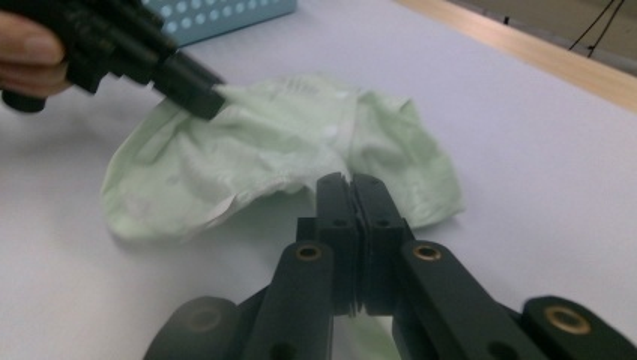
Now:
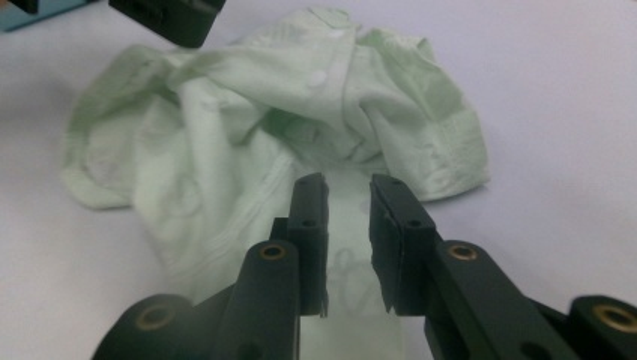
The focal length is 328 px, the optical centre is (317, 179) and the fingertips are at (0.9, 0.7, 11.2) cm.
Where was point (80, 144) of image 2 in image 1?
[120, 186]
